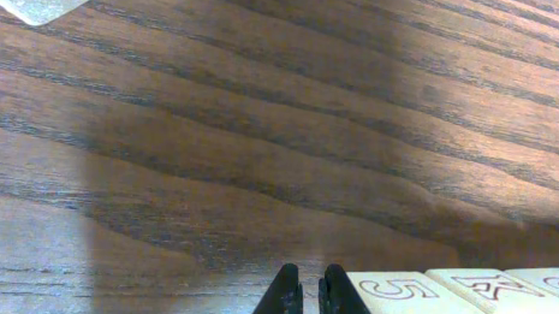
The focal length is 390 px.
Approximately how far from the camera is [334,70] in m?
0.109

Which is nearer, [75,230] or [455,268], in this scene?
[75,230]

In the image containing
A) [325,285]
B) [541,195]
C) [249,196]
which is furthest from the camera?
[541,195]

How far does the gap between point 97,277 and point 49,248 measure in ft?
0.043

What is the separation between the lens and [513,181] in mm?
124

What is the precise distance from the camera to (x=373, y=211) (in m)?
0.114

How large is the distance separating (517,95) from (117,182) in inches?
4.87

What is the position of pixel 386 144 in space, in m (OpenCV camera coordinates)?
(0.032, -0.004, 0.114)

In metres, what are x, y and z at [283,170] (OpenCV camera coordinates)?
(0.001, 0.004, 0.108)

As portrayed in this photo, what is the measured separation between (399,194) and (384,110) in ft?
0.084

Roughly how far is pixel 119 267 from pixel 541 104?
0.138 metres

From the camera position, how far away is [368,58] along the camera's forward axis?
0.364 feet

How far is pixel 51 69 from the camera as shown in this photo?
0.311ft

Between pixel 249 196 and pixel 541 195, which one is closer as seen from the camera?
pixel 249 196

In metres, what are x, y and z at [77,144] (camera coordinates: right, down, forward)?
(-0.048, -0.003, 0.097)

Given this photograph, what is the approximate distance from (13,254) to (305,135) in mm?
76

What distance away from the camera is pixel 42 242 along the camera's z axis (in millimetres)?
97

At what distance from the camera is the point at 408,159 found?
11.5cm

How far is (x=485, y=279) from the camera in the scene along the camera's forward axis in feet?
0.366

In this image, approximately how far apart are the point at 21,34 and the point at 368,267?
0.108m

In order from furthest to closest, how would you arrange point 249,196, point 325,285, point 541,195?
1. point 541,195
2. point 249,196
3. point 325,285

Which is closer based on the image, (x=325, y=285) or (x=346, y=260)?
(x=325, y=285)

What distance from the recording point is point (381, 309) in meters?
0.088
